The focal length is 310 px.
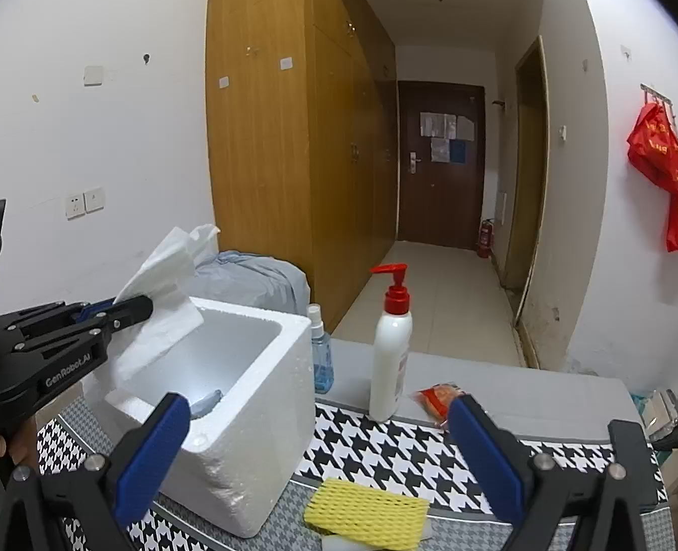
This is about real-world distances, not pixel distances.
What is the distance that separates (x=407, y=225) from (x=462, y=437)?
3.820m

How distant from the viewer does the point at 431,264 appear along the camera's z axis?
3092mm

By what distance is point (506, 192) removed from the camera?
2.683 metres

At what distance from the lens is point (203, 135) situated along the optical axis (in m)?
1.385

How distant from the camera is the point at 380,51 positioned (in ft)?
7.726

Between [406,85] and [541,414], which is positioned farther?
[406,85]

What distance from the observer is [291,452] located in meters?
0.269

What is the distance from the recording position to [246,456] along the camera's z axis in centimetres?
18.6

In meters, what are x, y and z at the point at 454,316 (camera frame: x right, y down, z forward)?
(0.841, 0.283, 2.108)

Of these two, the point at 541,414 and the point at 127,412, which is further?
the point at 541,414

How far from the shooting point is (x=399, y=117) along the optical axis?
3315 millimetres

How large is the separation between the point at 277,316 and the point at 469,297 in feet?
7.852

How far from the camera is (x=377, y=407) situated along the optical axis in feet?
1.149

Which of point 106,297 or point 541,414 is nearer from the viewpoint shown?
point 541,414

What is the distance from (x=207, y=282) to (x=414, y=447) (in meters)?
1.283

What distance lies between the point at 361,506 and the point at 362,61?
244.2 centimetres

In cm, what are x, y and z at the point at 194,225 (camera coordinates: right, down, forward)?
(-73.1, -27.2, 144.7)
